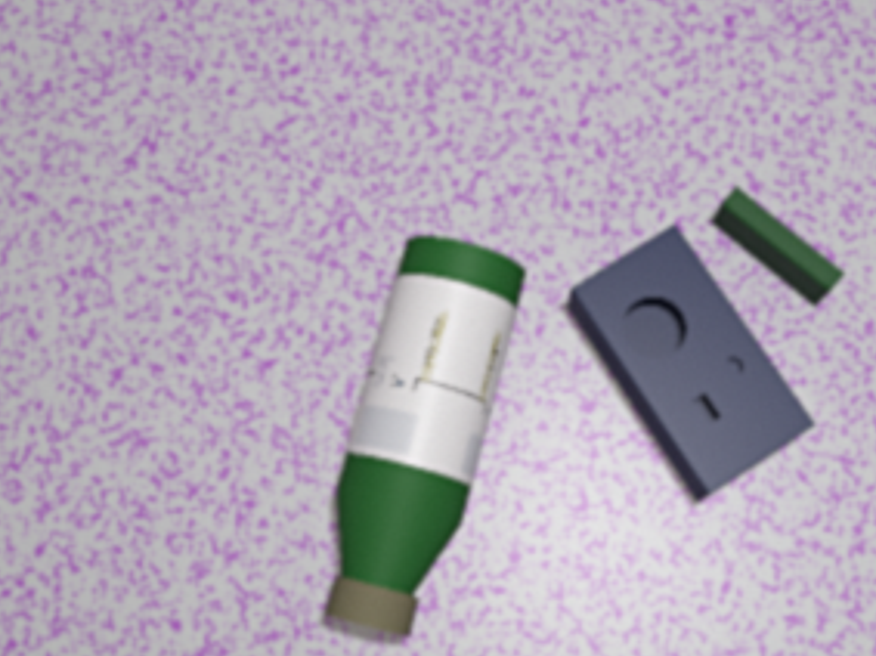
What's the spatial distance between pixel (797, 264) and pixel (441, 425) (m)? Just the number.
0.142
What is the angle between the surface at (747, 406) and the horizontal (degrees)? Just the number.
0
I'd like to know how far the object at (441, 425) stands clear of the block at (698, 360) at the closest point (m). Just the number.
0.017
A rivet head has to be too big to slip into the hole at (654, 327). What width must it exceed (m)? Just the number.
0.022
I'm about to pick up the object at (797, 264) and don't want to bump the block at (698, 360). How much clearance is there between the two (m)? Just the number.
0.019
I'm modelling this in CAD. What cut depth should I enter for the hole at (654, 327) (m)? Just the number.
0.015
